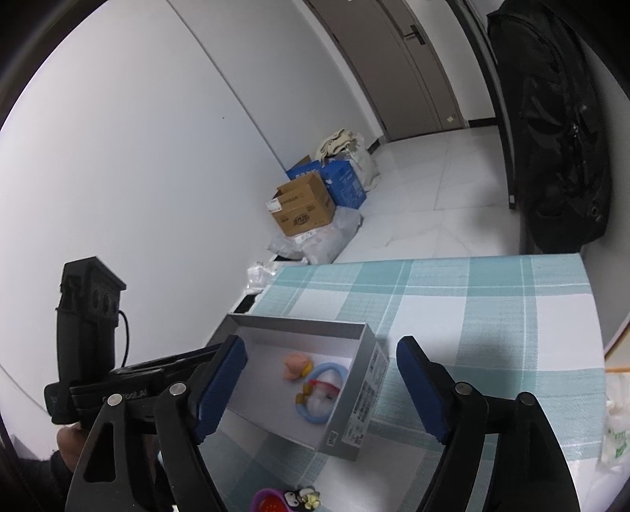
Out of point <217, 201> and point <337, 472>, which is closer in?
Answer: point <337, 472>
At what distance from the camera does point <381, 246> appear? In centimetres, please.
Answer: around 104.5 cm
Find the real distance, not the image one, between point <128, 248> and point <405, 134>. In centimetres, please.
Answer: around 244.4 cm
